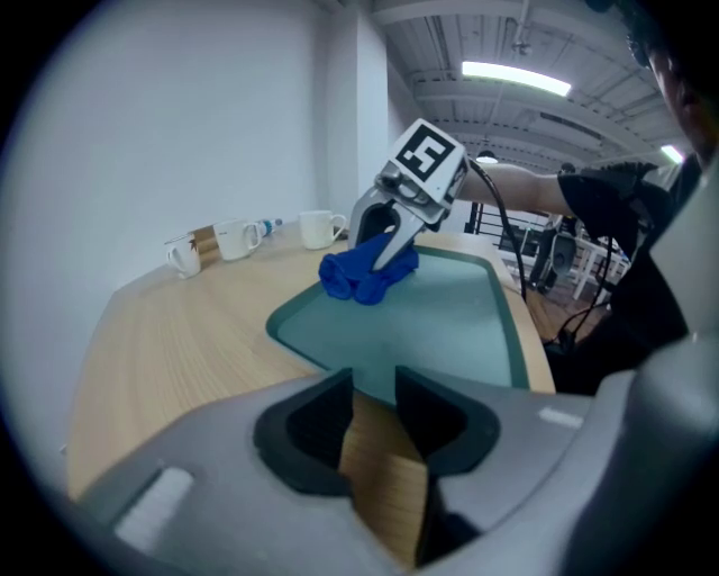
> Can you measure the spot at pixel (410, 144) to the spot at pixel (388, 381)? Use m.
0.236 meters.
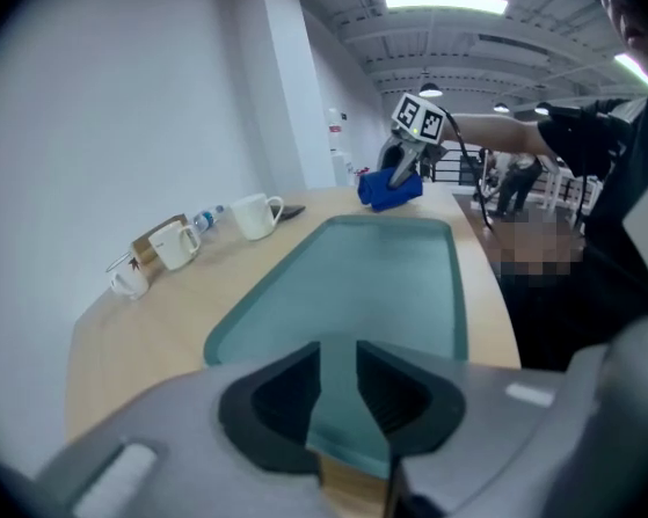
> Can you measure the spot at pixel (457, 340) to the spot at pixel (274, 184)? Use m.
1.272 meters.
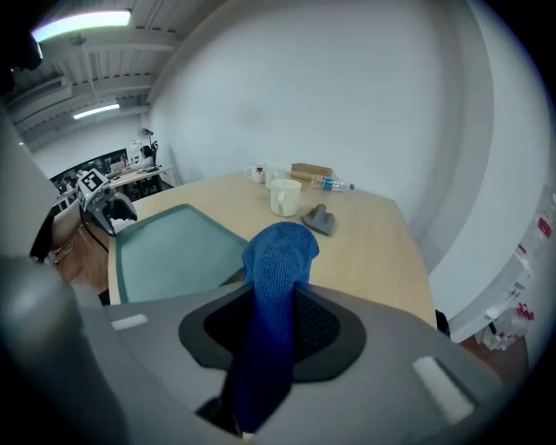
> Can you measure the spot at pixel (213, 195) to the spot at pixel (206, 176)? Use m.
1.316 meters.
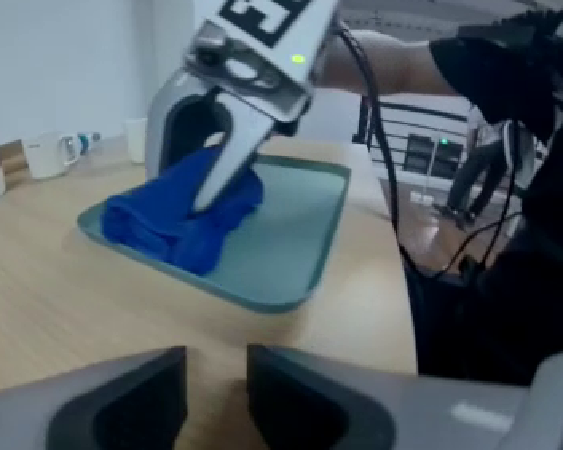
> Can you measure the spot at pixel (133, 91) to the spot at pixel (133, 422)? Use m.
1.277 meters.
